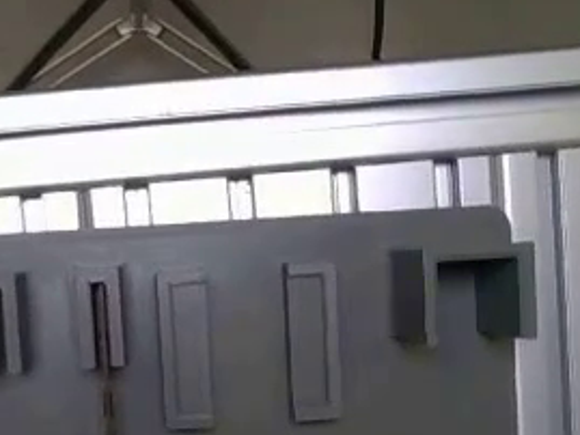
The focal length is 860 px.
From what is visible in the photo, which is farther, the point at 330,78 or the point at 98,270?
the point at 330,78

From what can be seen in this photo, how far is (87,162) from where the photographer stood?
0.32 m

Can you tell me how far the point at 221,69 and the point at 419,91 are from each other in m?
0.68

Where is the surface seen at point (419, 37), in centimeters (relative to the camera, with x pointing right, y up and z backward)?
(16.2, 22.8, -117.8)

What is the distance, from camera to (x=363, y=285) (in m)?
0.33

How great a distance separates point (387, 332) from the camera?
32.7 centimetres

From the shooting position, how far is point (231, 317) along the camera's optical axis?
31.6 centimetres

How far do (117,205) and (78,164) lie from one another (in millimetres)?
21

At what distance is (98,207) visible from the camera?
0.32 m

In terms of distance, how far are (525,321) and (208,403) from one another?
11.3cm

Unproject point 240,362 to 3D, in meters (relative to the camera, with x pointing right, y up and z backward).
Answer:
(-0.019, -0.054, -0.316)

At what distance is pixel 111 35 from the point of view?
3.163 ft

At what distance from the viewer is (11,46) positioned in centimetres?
108.5

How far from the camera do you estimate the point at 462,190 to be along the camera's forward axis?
0.34 meters

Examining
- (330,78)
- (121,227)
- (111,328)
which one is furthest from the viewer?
(330,78)

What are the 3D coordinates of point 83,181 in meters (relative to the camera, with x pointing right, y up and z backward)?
(-0.078, 0.014, -0.319)

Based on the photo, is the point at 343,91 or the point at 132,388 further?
the point at 343,91

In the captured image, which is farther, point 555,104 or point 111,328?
point 555,104

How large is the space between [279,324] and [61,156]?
103mm

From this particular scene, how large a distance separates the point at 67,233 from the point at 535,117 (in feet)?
0.60

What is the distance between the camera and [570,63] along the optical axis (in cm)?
35.4

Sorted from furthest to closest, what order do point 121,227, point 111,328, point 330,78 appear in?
point 330,78 → point 121,227 → point 111,328

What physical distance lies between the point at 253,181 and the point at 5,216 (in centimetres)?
9.5
